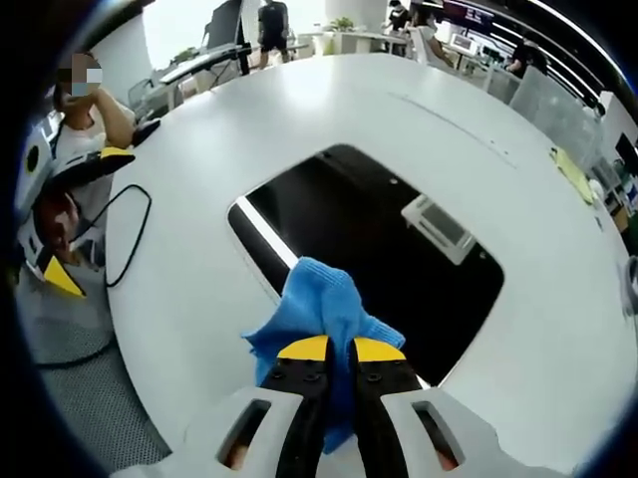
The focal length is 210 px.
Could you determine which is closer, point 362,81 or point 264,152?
point 264,152

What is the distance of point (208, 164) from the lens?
0.752 ft

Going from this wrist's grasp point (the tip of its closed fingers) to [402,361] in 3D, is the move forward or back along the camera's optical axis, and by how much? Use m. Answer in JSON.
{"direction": "back", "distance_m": 0.050}

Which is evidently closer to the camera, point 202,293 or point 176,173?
point 202,293

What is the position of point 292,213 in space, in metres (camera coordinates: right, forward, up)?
(-0.034, 0.180, 0.026)

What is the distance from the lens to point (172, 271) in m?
0.156

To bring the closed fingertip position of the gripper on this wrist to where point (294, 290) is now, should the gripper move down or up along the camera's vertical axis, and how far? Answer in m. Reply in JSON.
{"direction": "up", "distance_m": 0.027}

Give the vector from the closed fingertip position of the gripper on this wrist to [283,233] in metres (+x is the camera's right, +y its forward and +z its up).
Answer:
(-0.051, 0.042, 0.064)

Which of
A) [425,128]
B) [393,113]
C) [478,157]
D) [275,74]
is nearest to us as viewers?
[478,157]

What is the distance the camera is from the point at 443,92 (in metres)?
0.400

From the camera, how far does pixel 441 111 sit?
0.320 metres

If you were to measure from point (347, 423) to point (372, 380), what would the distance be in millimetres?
57

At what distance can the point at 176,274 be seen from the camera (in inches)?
6.10

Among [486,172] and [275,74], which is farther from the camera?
[275,74]

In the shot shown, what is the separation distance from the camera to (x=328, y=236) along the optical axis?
0.168 m

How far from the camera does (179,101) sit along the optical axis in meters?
1.292

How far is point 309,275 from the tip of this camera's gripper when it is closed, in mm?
44

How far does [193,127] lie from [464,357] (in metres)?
0.510

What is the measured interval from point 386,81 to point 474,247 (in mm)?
476

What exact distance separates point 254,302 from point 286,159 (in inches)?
6.33

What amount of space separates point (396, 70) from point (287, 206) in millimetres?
659

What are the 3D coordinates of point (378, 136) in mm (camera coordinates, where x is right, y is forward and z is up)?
(62, 250, 142)

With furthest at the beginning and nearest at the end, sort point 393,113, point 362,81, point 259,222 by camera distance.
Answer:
point 362,81
point 393,113
point 259,222

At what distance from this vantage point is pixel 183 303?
0.142 m

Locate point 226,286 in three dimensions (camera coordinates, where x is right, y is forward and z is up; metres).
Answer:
(-0.084, 0.152, -0.034)

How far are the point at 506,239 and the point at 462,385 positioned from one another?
15.9 cm

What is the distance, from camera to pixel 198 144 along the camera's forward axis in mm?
259
